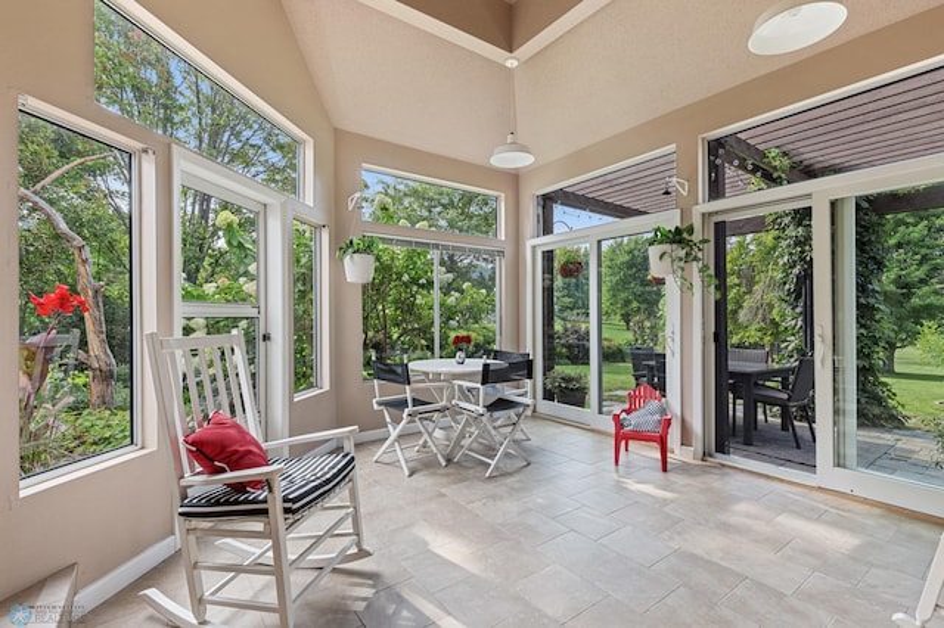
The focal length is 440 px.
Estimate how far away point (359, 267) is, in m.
3.926
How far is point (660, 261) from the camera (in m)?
3.675
